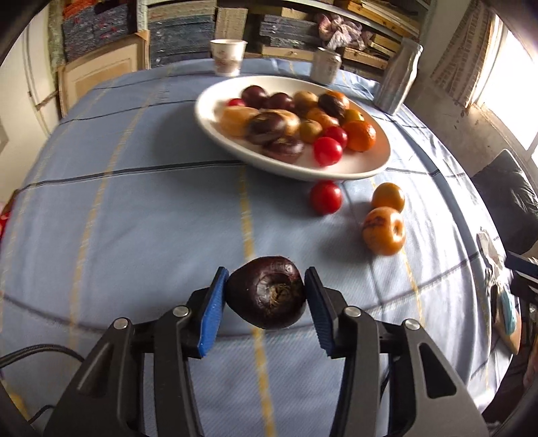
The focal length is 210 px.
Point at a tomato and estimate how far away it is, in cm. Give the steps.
Position in the image: (325, 197)
Endpoints: (309, 200), (342, 194)
Size in the image = sqrt((342 - 309)^2 + (200 - 194)^2) = 34 px
Actual size: about 3.0 cm
Distance = focal length * actual size / size in the image = 210 * 3.0 / 34 = 18.5 cm
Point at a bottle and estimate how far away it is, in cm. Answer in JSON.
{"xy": [397, 78], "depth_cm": 31.1}
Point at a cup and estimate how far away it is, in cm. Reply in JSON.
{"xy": [228, 56], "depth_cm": 31.8}
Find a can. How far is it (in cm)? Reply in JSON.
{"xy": [324, 65], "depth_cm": 35.7}
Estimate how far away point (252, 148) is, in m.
0.200
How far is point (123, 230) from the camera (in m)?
0.152
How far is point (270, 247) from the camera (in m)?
0.165
